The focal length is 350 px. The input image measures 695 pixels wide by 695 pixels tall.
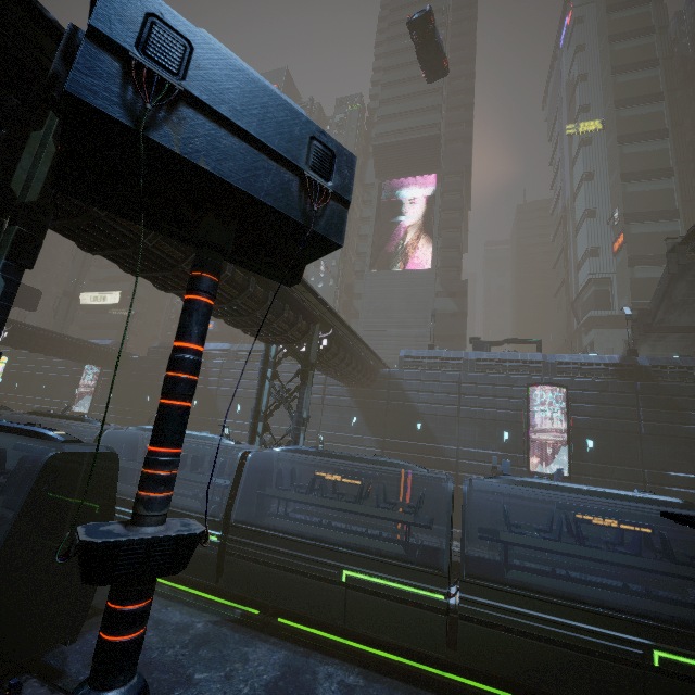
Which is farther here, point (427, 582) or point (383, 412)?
point (383, 412)

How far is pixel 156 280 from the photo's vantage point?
37.6 feet

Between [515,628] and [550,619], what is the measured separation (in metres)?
0.97

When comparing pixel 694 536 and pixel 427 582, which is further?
pixel 694 536

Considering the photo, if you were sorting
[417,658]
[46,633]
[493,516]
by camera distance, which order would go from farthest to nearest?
1. [493,516]
2. [417,658]
3. [46,633]

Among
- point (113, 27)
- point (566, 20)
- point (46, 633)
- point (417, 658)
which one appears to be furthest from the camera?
point (566, 20)

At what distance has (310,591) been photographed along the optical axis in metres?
11.7

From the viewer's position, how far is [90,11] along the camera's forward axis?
2.91 m

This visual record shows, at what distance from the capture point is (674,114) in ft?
157

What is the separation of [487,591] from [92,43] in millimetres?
13447

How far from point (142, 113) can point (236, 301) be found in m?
10.4

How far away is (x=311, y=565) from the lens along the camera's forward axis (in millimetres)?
11898

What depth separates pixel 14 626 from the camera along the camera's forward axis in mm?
7902

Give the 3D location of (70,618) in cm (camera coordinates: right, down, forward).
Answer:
(-719, 702, 901)

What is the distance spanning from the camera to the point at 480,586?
33.6 feet

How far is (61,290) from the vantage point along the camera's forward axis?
76.2 m

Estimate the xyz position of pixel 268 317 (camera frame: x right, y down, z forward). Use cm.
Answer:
(-335, -127, 1480)

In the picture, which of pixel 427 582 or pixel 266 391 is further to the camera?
pixel 266 391

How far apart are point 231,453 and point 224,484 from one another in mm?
20551

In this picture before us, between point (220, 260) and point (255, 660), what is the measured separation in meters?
12.9

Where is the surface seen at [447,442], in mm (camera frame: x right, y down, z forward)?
(8085, 7648, 27969)

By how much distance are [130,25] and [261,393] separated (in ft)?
57.2

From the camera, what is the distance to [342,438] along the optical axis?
30.6 meters
